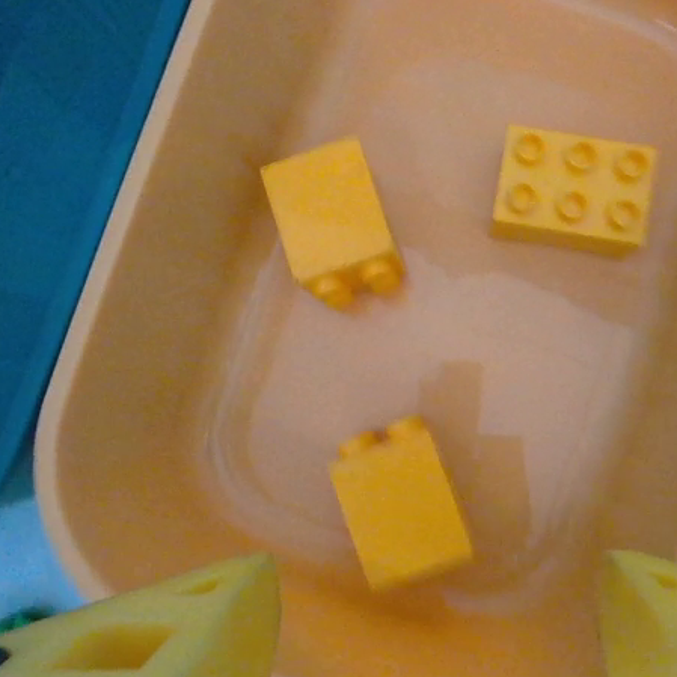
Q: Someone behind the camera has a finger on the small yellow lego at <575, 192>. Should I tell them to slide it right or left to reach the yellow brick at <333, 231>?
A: left
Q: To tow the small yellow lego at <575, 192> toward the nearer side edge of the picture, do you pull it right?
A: yes
